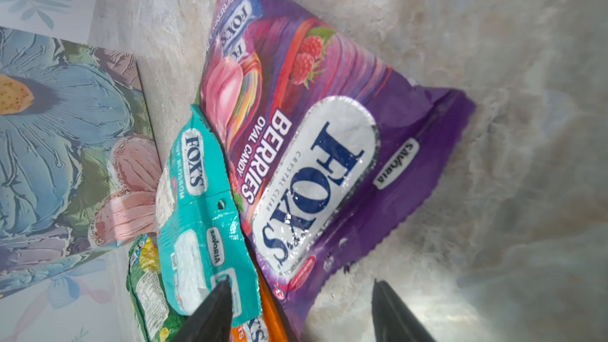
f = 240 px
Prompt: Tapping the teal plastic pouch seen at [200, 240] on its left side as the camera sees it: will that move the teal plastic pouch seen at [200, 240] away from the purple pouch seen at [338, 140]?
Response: No

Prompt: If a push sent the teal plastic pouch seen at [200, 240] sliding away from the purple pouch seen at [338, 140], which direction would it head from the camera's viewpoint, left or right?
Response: Left

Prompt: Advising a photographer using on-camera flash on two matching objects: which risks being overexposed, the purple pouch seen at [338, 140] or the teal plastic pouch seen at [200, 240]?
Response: The purple pouch

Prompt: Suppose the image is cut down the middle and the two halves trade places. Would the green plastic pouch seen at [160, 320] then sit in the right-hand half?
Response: Yes

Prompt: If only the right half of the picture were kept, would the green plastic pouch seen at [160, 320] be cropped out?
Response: Yes

